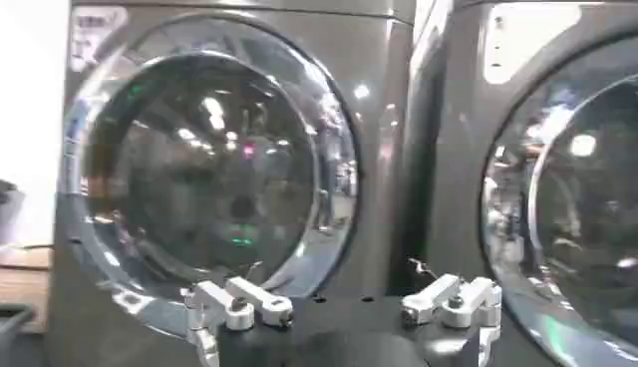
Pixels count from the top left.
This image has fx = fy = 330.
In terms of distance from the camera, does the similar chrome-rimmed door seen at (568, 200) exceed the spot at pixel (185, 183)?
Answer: no
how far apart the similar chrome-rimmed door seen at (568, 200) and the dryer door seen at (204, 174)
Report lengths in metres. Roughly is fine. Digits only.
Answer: 0.64
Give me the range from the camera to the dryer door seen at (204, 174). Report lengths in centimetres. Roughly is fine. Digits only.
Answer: 62
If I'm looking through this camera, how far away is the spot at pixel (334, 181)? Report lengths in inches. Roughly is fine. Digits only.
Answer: 23
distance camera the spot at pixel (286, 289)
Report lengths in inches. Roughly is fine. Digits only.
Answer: 23
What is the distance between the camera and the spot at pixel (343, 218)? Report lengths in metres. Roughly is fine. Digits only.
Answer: 0.57
